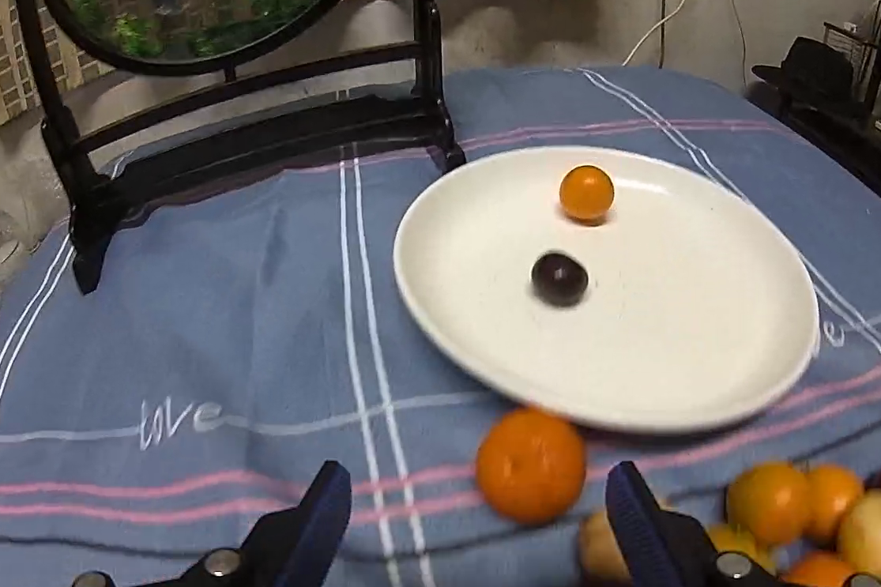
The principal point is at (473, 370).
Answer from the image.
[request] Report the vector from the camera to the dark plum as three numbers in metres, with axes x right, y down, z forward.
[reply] (0.044, -0.033, 0.257)
